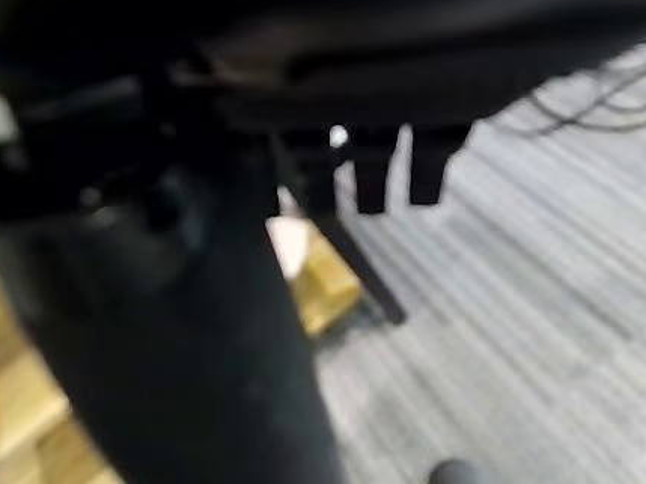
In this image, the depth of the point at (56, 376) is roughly 2.8 in.
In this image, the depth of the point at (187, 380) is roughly 2.8 in.
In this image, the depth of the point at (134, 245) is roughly 2.3 in.
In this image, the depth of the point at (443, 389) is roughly 21.4 in.
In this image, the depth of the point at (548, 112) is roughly 25.3 in.
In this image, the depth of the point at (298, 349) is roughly 3.3 in.
